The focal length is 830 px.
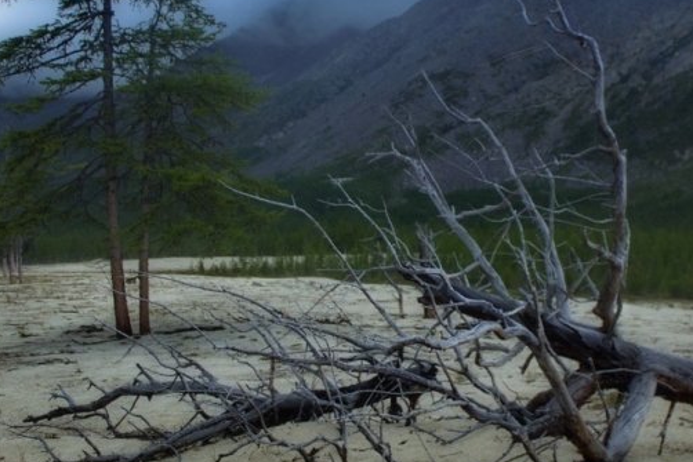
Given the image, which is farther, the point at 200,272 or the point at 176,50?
the point at 200,272

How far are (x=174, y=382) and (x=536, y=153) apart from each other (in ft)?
10.7

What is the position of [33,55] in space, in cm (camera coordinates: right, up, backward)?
(-592, 331, -1525)

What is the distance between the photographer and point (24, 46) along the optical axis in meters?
15.1

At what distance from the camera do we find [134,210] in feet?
52.1

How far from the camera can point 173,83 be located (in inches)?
582

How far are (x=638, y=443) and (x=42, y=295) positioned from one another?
2165 centimetres

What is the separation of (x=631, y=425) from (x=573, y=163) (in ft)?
4.83

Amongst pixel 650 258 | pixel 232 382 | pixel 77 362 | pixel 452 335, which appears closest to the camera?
pixel 452 335

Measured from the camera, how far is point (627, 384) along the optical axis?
5.41 m

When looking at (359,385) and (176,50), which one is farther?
(176,50)

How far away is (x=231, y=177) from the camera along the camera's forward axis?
14.9m

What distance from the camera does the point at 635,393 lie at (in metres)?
4.90

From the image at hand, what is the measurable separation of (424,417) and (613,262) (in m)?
3.18

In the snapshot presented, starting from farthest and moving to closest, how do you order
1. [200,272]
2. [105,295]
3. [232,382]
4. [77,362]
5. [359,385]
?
[200,272] > [105,295] > [77,362] > [232,382] > [359,385]

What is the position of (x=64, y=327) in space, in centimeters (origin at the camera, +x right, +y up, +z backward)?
(-571, -195, -1662)

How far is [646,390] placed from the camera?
490cm

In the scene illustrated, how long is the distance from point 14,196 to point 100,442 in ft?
30.4

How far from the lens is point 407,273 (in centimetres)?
487

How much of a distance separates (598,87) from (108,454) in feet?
15.0

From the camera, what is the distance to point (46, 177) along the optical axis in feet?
50.9

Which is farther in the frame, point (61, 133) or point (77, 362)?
point (61, 133)

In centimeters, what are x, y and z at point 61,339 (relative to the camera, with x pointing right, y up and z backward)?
(-512, -196, -1477)
